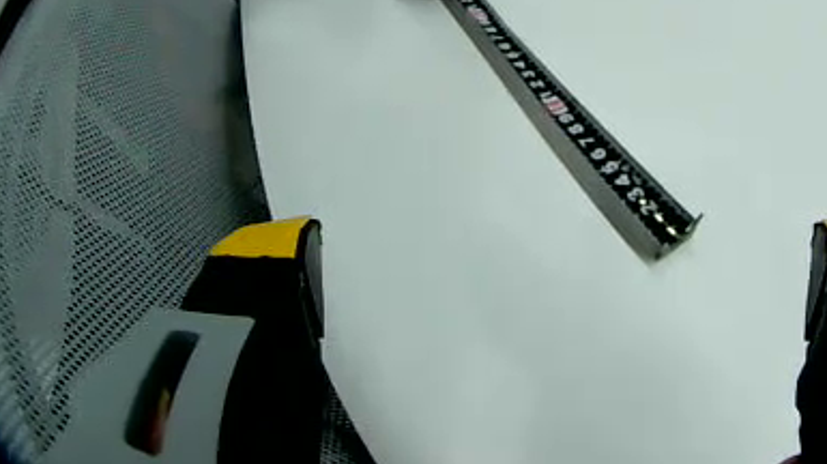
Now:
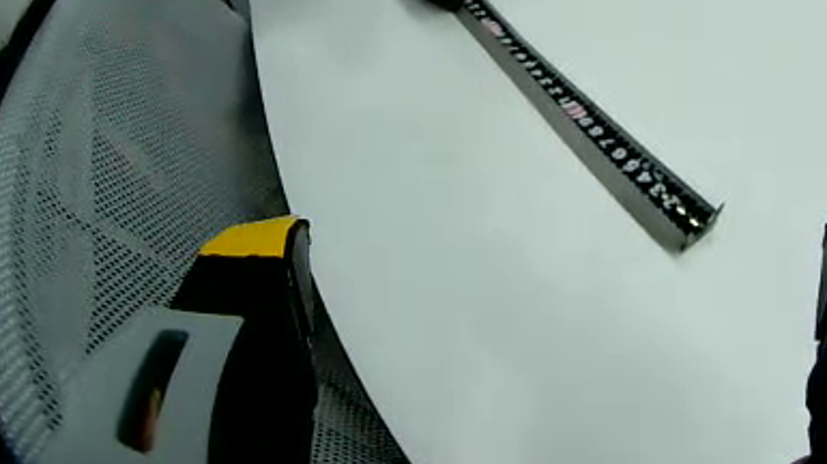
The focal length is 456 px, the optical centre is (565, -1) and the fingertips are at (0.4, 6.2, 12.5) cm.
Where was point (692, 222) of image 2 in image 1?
[669, 230]
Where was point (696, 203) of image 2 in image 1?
[674, 211]
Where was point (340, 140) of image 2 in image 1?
[321, 127]
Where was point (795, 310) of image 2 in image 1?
[783, 312]
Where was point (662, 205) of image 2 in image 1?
[639, 211]
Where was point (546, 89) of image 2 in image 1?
[528, 82]
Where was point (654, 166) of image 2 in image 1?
[633, 169]
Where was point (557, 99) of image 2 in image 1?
[538, 94]
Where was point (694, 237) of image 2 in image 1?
[670, 247]
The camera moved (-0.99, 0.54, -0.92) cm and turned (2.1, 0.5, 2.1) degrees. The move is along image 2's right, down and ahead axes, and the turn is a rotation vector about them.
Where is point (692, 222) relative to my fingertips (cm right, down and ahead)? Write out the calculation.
Same point in image 1: (669, 230)
Lens distortion: noticeable, but triangulation still works here
Corrected for the turn = (669, 230) rotated by (-2.1, -0.5, -2.1) degrees = (676, 247)
Shift in y = 247 - 222 = 25 px
Pixels from centre = 247 - (-1) = 248 px
Depth = (focal length × move down - pixels from centre × move ahead) / shift = (456 × 0.54 - 248 × (-0.92)) / 25 = (246.24 - (-228.16)) / 25 = 474.4 / 25 = 19.0 cm
Right of the camera ≈ 6.0 cm
Down from the camera ≈ 10.5 cm
Offset = (right, down, depth) - fingertips = (6.0, 10.5, 19.0) - (0.4, 6.2, 12.5) = (5.6, 4.3, 6.5) cm
Between the fingers? no
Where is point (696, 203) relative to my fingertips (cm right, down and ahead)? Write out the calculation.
Same point in image 1: (674, 211)
Lens distortion: noticeable, but triangulation still works here
Corrected for the turn = (674, 211) rotated by (-2.1, -0.5, -2.1) degrees = (680, 227)
Shift in y = 227 - 203 = 24 px
Pixels from centre = 227 - (-1) = 228 px
Depth = (focal length × move down - pixels from centre × move ahead) / shift = (456 × 0.54 - 228 × (-0.92)) / 24 = (246.24 - (-209.76)) / 24 = 456 / 24 = 19.0 cm
Right of the camera ≈ 6.1 cm
Down from the camera ≈ 9.5 cm
Offset = (right, down, depth) - fingertips = (6.1, 9.5, 19.0) - (0.4, 6.2, 12.5) = (5.7, 3.3, 6.5) cm
Between the fingers? no
